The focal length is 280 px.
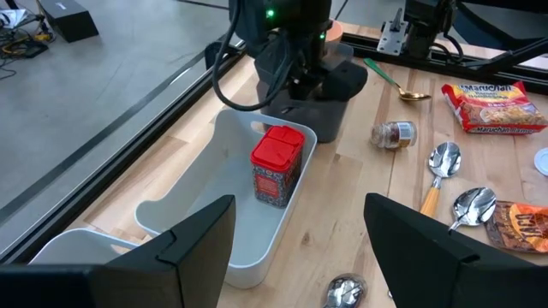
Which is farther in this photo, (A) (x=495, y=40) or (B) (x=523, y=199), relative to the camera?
(A) (x=495, y=40)

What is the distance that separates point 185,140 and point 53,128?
1.928 metres

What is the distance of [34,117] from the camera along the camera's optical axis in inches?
74.87

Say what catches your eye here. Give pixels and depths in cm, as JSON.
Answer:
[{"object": "white bin", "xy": [258, 231], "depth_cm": 34.0}, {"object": "red-lidded tin", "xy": [276, 167], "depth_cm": 30.3}]

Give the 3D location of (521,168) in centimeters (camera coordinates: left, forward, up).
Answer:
(-37.2, 41.7, -1.9)

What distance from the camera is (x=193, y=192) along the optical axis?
1.178ft

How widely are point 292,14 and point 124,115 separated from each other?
1.950m

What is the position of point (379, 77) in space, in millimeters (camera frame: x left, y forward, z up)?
(-219, 586, 168)

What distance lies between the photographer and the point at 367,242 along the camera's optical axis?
334 mm

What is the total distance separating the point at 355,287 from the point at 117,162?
35.5cm

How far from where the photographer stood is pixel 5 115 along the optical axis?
1921mm

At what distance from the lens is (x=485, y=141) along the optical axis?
1.501ft

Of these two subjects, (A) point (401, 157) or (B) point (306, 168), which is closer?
(B) point (306, 168)

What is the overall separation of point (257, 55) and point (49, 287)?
41.7cm

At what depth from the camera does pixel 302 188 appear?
38.7 cm

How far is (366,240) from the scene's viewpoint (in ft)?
1.102

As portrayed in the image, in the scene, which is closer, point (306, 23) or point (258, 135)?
point (306, 23)

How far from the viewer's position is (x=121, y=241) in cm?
24.7
